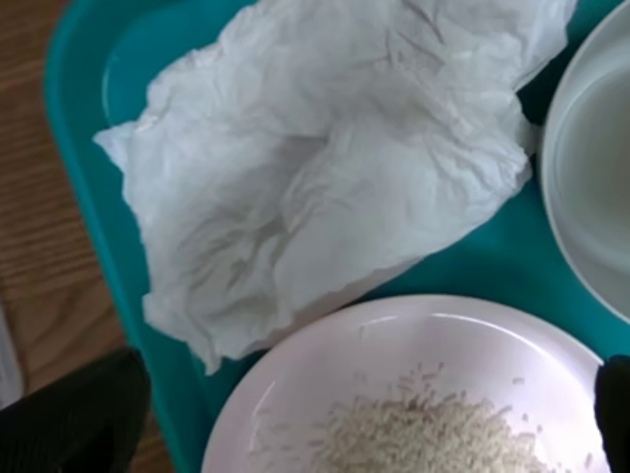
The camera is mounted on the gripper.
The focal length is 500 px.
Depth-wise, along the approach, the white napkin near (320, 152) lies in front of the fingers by 8.4 centimeters.
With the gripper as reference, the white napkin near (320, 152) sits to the left.
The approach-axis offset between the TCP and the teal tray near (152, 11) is 14.1 centimeters.
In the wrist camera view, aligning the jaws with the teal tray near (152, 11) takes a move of 8.9 centimeters to the left and 5.2 centimeters up.
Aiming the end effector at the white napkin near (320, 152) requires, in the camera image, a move up.
